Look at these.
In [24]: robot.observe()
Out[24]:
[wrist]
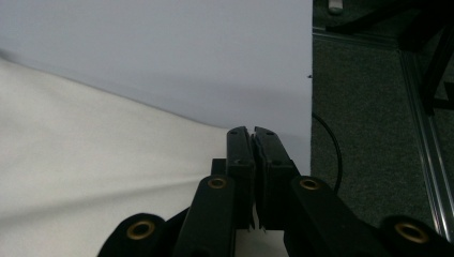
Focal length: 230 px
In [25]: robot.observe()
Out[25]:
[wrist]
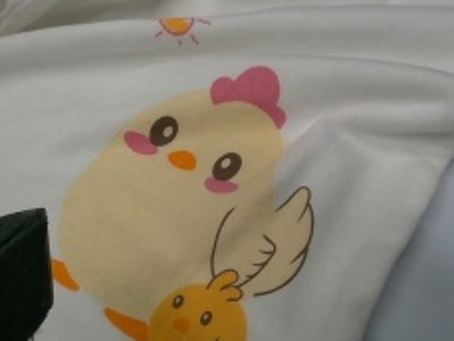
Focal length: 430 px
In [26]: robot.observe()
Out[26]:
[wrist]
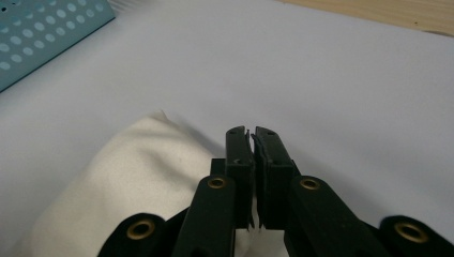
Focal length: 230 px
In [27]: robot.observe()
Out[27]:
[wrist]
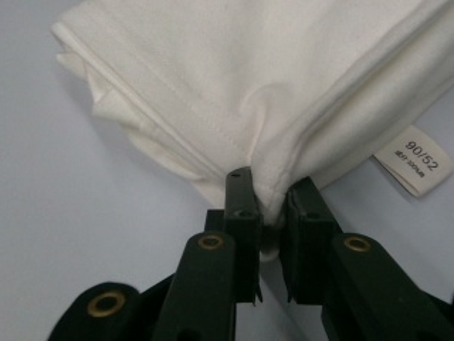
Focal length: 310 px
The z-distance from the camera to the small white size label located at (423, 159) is 4.3 inches.
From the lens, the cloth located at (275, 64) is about 3.9 inches away.
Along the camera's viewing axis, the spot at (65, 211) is 4.6 inches out.
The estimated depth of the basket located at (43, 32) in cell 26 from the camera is 11.2 inches.
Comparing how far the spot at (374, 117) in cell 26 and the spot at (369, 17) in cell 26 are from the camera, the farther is the spot at (369, 17) in cell 26.
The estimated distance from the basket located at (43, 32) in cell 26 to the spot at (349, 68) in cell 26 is 13.7 inches.
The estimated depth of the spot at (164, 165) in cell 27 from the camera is 4.0 inches.
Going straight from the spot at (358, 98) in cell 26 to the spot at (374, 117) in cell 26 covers 0.7 inches.
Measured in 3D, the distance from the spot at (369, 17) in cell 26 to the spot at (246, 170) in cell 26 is 10.6 inches.
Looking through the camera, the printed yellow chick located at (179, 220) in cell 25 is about 6.1 inches away.
